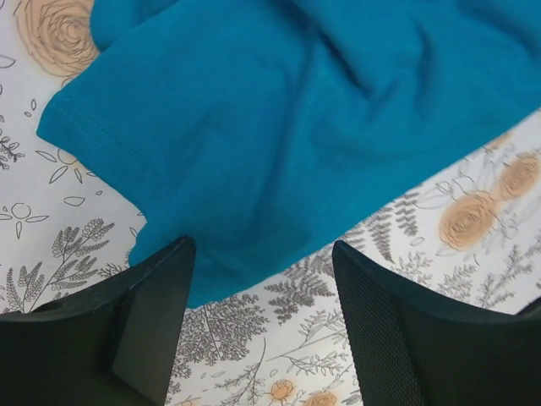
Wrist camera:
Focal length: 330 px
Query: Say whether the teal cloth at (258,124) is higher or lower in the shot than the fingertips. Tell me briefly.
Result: In the shot, the teal cloth at (258,124) appears higher than the fingertips.
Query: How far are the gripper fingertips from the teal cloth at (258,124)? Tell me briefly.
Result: The straight-line distance between the gripper tips and the teal cloth at (258,124) is 5 centimetres.
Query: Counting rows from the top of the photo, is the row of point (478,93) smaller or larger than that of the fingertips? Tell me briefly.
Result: The row number is smaller for point (478,93).
